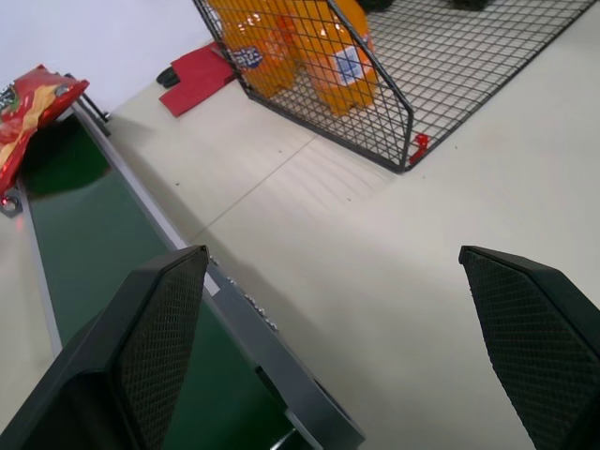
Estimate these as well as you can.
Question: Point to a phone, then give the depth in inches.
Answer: This photo doesn't show any phone.

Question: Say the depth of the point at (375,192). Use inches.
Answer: 11.3 inches

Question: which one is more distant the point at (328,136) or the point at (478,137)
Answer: The point at (328,136)

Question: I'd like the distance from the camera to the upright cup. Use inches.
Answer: This photo doesn't show any upright cup.

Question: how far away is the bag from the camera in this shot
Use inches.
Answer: 15.5 inches

